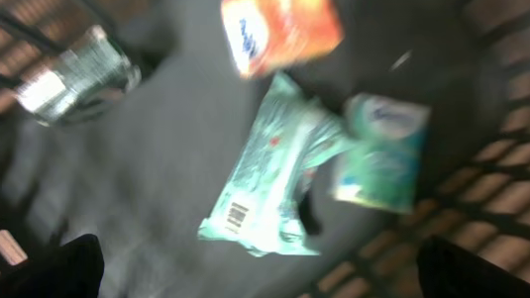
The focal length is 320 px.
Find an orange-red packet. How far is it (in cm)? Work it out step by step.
Position in the image: (280, 20)
Opposite edges: (229, 39), (332, 7)
Size in pixels = sqrt((332 - 229)^2 + (39 - 7)^2) = 108 px
Physical size ≈ 7.5 cm
Distance from the camera = focal length * physical size / size in pixels = 320 * 7.5 / 108 = 22.2 cm
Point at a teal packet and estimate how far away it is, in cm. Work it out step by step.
Position in the image: (298, 138)
Opposite edges: (252, 253), (324, 109)
Size in pixels = sqrt((324 - 252)^2 + (253 - 109)^2) = 161 px
Physical size ≈ 10.9 cm
Distance from the camera = focal length * physical size / size in pixels = 320 * 10.9 / 161 = 21.7 cm
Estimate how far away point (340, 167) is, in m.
0.22
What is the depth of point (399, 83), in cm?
25.0
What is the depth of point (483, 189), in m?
0.20
